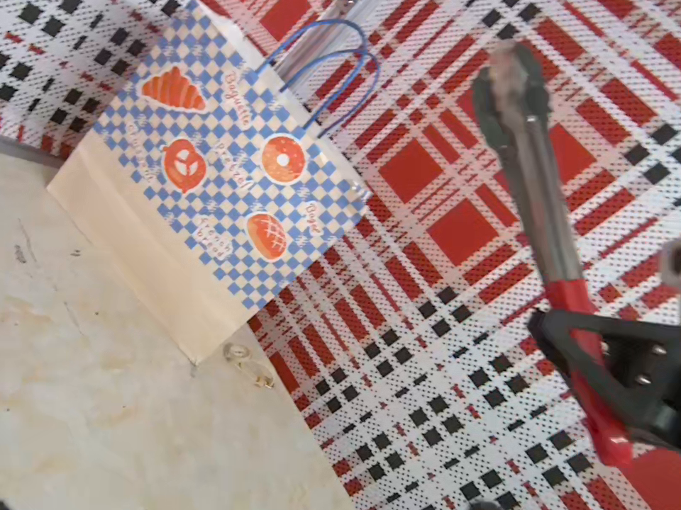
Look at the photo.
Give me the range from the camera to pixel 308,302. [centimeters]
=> About 80.3 centimeters.
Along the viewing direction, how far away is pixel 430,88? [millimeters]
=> About 767 millimeters.
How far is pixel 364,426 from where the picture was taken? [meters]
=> About 0.767 meters.
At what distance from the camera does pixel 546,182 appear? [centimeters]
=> About 39.9 centimeters.
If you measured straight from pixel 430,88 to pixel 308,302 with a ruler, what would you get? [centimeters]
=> About 36.1 centimeters.
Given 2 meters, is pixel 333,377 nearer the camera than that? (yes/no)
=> Yes.
